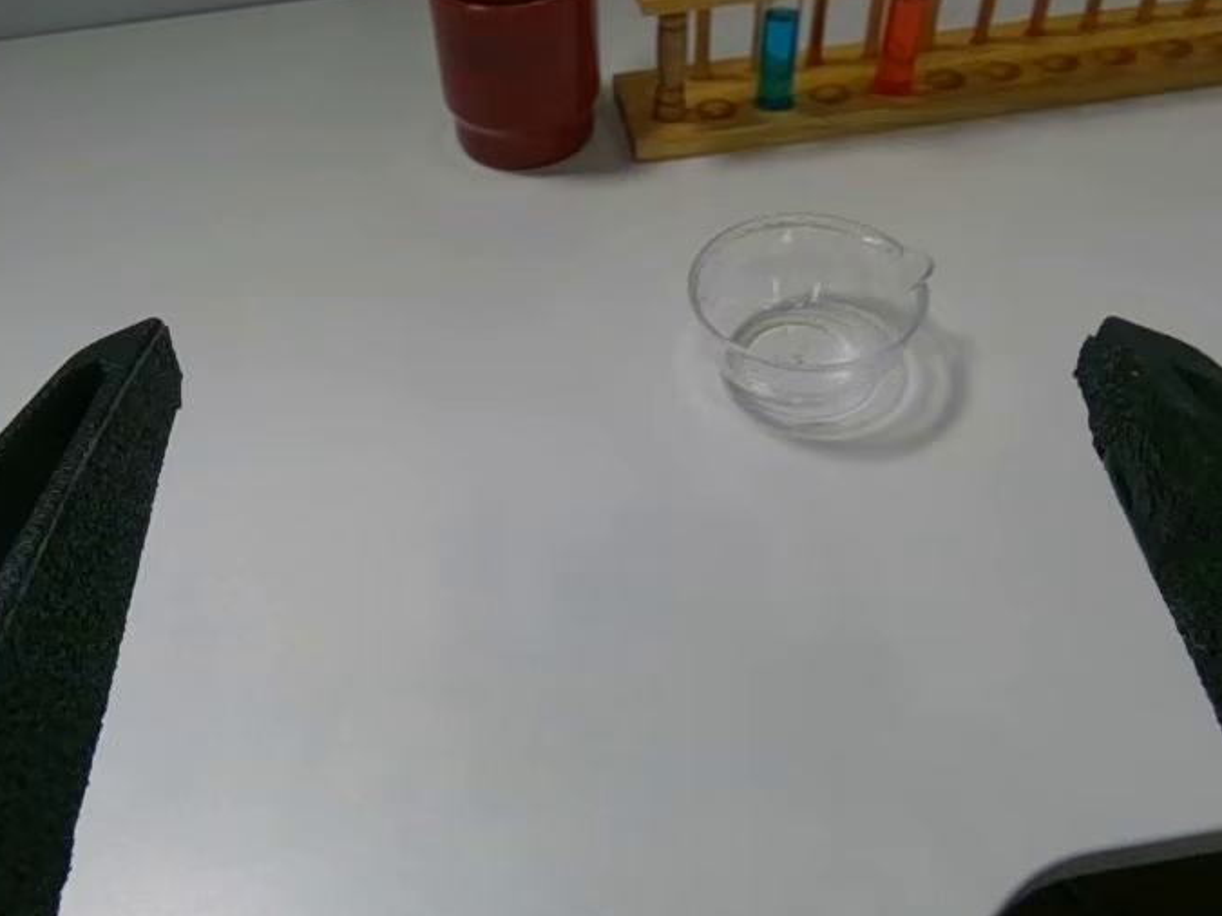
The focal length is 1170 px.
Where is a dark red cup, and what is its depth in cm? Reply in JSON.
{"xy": [511, 20], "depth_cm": 51.4}
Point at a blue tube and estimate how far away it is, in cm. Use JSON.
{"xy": [777, 51], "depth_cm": 55.0}
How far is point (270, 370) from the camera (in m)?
0.484
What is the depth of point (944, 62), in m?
0.577
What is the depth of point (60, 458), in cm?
9.8
